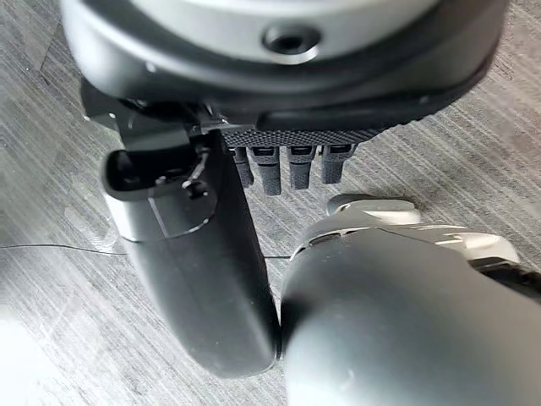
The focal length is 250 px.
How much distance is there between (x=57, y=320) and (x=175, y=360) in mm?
468

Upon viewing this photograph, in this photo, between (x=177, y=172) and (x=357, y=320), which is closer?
(x=177, y=172)

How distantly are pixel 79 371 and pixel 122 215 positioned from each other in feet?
3.736

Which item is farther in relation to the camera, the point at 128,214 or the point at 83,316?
the point at 83,316

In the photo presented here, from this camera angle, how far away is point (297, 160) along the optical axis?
16.8 centimetres

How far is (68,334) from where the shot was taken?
0.853m

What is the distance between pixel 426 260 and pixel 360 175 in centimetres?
48.6

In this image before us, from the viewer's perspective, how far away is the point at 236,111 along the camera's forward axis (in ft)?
0.200

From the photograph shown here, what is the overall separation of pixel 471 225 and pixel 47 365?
55.04 inches

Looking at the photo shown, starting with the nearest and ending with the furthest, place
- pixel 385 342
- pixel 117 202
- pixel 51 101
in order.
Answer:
pixel 117 202, pixel 385 342, pixel 51 101

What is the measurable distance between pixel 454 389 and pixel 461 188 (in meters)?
0.611

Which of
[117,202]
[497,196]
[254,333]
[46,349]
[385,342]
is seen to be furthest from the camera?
[46,349]

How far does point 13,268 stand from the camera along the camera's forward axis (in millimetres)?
897

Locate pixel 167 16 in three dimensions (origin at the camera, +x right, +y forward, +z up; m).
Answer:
(-0.018, 0.044, 0.034)

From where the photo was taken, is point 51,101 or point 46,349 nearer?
point 51,101

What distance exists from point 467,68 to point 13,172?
3.932 feet

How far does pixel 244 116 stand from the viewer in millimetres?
64

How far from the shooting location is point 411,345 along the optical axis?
0.408ft

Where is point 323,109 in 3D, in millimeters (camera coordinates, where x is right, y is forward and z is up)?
(13, 61, 25)

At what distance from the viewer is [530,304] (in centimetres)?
10.9

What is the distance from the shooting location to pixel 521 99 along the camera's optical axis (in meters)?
0.527

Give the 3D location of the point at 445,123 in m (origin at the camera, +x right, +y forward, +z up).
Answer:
(0.385, 0.559, 0.192)

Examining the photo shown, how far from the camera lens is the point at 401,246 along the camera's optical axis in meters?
0.156
